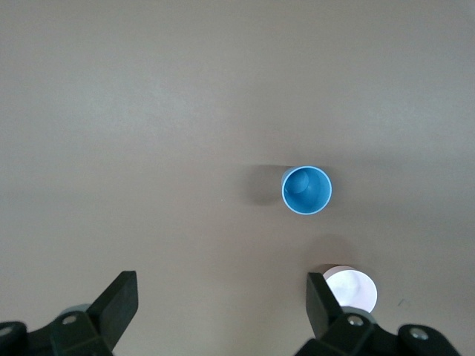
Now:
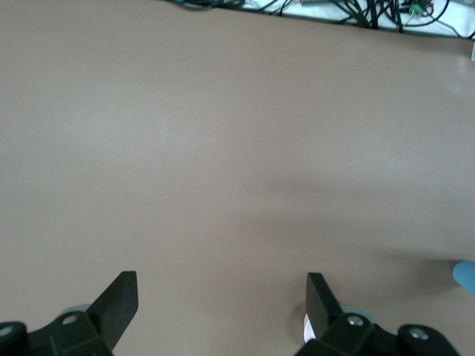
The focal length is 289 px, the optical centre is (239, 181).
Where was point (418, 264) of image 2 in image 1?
[440, 222]
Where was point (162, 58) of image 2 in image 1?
[148, 10]
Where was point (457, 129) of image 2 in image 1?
out of view
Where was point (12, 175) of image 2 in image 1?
[5, 150]
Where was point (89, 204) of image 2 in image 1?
[86, 176]
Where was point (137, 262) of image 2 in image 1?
[141, 233]
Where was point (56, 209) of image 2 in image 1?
[53, 183]
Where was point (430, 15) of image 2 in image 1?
out of view
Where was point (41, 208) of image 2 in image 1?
[39, 182]
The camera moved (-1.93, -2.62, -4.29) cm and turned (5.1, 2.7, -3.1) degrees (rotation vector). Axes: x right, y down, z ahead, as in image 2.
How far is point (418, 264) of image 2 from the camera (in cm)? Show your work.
Same point in image 1: (440, 222)
Lens distortion: small
Without the rotation = (440, 222) rotated by (-5.1, -2.7, 3.1) degrees = (421, 257)
Shift in y = 257 - 264 = -7 px, too small to triangulate
Depth by eye ~ 64.7 cm
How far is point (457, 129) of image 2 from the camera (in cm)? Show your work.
Same point in image 1: out of view, so can't triangulate
Depth by eye ~ 62.8 cm
